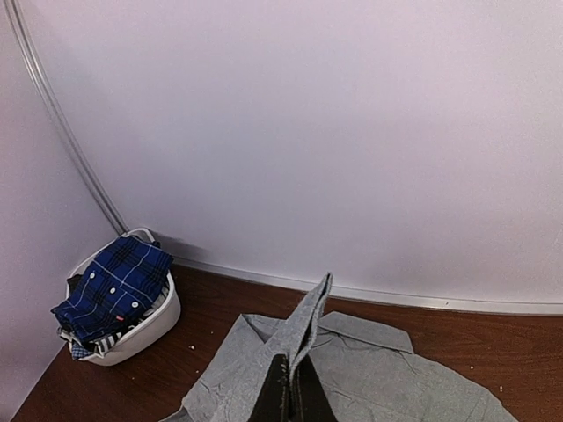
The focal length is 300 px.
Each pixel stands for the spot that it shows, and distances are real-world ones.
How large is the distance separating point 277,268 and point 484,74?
49.4 centimetres

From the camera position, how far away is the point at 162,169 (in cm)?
55.3

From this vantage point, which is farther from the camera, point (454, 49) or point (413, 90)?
point (413, 90)

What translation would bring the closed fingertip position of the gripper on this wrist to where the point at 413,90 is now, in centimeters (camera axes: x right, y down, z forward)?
(14.1, -18.7, 20.1)

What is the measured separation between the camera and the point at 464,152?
0.31 metres

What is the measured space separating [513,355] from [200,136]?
61.0 centimetres

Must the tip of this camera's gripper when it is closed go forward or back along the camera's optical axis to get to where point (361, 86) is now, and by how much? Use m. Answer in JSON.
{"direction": "forward", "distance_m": 0.225}

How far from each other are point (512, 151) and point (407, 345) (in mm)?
316

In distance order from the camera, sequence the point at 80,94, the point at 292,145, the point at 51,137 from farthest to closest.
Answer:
the point at 51,137 > the point at 80,94 > the point at 292,145

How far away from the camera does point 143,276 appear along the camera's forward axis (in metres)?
0.56

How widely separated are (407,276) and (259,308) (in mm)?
278

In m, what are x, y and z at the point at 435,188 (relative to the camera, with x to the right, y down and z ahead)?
(0.194, -0.027, 0.355)

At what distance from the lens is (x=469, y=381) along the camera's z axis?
323 millimetres

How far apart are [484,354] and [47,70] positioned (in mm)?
1060

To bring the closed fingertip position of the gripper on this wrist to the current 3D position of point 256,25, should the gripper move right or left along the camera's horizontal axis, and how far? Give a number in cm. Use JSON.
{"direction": "left", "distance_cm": 3.7}

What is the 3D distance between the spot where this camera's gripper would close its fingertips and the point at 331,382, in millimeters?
366

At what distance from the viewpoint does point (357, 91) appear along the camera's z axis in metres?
0.32

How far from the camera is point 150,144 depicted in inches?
20.63

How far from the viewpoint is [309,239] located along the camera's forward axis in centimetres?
50.8

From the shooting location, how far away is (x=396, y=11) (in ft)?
0.81

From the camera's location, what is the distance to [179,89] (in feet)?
1.37

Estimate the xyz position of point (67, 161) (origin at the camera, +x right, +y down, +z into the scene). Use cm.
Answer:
(-57.3, -12.5, 63.0)

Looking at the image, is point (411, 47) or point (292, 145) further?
point (292, 145)

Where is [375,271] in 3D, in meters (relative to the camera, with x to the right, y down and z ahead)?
(0.153, 0.107, 0.490)

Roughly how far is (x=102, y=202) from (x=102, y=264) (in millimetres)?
220

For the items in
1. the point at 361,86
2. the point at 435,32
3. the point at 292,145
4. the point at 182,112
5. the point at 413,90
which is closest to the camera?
the point at 435,32

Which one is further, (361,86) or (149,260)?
(149,260)
